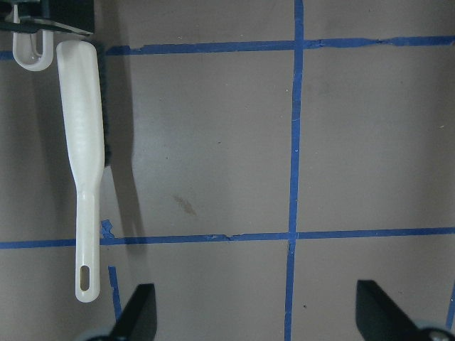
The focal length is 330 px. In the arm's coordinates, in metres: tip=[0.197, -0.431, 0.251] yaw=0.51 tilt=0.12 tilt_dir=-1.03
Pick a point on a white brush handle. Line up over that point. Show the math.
White brush handle: pixel (76, 56)
Where the gripper would land: (237, 170)
Offset right in the image ≈ -0.156 m
Offset up in the image ≈ 0.133 m
Image right, in the arm's axes = (cos(yaw), sin(yaw)) = (cos(0.51), sin(0.51)) = (0.873, 0.488)
Image up, in the arm's axes = (-sin(yaw), cos(yaw)) = (-0.488, 0.873)
Move = offset right * image right + offset up * image up = -0.156 * (0.873, 0.488) + 0.133 * (-0.488, 0.873) = (-0.201, 0.040) m
New position = tip + move = (0.197, -0.431) + (-0.201, 0.040) = (-0.004, -0.391) m
Length of the move = sqrt((-0.201)^2 + 0.040^2) = 0.205 m
Already lined up (within 0.02 m)? 0.205 >= 0.02, so no
